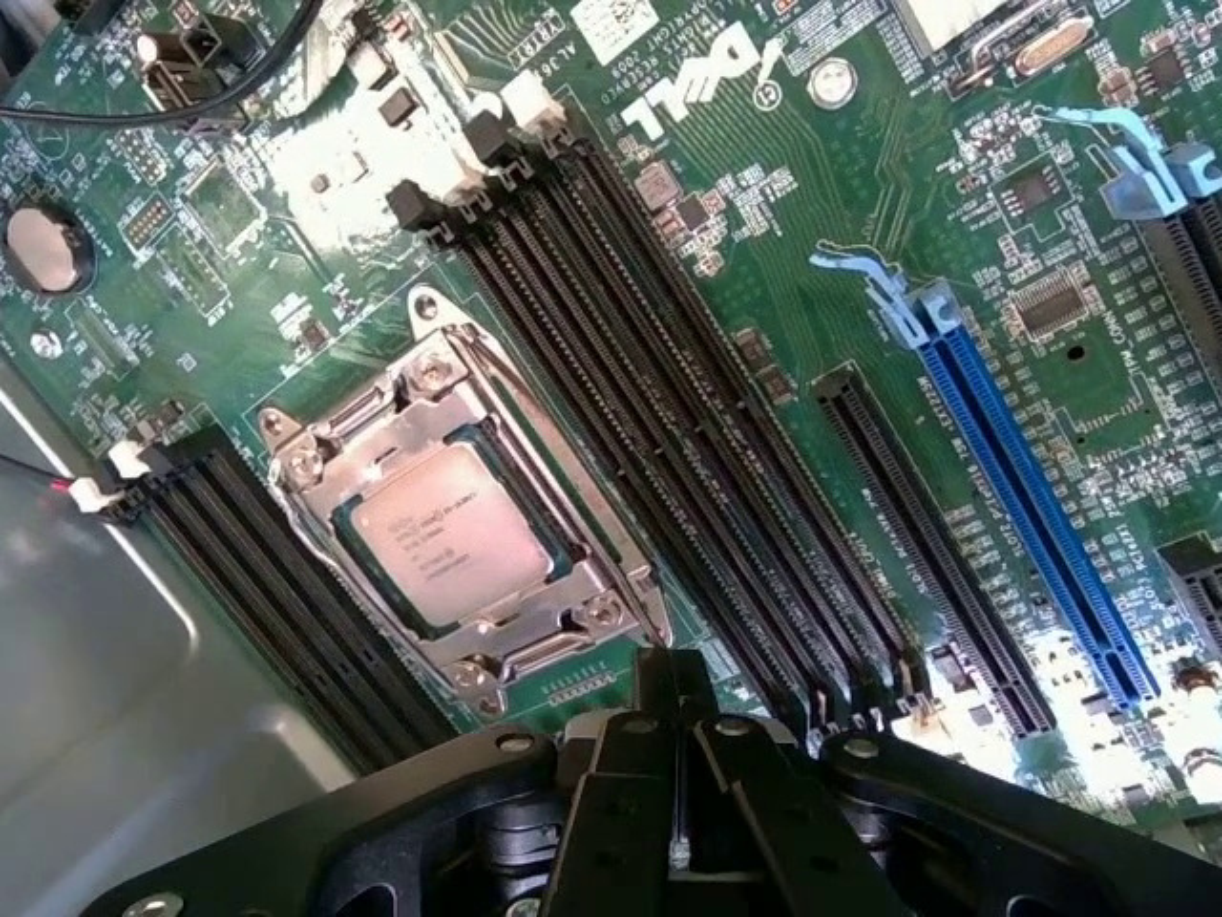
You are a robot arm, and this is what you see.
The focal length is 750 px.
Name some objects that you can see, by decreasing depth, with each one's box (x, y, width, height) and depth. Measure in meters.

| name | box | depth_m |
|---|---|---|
| black RAM slot | [118, 428, 338, 346] | 0.205 |
| silver CPU processor | [260, 288, 410, 428] | 0.179 |
| green motherboard | [0, 0, 1222, 827] | 0.178 |
| black PCIe slot | [460, 239, 363, 497] | 0.176 |
| black RAM slot | [464, 203, 368, 517] | 0.169 |
| black PCIe slot | [521, 187, 361, 520] | 0.156 |
| black PCIe slot | [559, 139, 365, 553] | 0.151 |
| black PCIe slot | [815, 369, 241, 368] | 0.150 |
| black RAM slot | [523, 181, 365, 530] | 0.149 |
| black cable | [0, 0, 325, 130] | 0.141 |
| blue PCIe slot | [811, 256, 348, 453] | 0.134 |
| black RAM slot | [1138, 201, 84, 187] | 0.121 |

